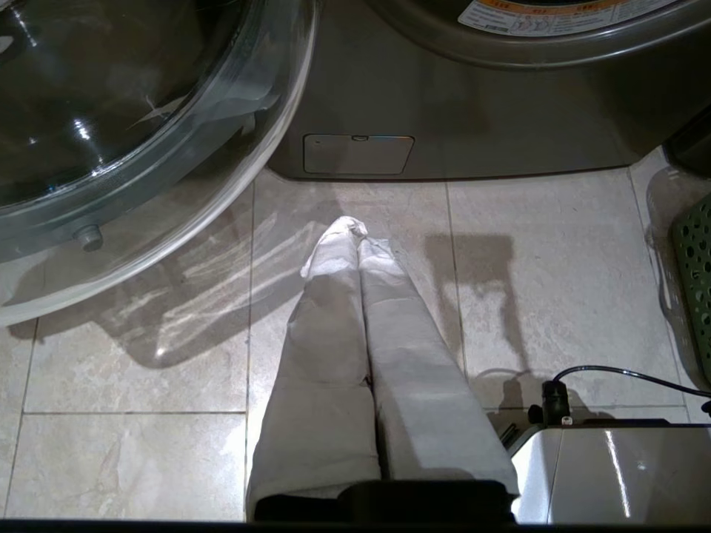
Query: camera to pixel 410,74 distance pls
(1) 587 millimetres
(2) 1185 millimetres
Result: (1) 587 millimetres
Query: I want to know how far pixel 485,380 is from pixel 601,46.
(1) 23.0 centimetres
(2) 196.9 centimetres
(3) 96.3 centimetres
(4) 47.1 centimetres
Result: (4) 47.1 centimetres
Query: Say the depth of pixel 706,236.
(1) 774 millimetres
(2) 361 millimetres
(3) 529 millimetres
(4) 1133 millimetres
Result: (1) 774 millimetres
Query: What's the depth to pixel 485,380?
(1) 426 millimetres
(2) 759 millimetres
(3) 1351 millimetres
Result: (2) 759 millimetres
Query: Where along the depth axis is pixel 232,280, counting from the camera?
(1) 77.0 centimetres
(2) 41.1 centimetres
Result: (1) 77.0 centimetres
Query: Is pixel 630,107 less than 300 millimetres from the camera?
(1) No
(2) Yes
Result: (1) No
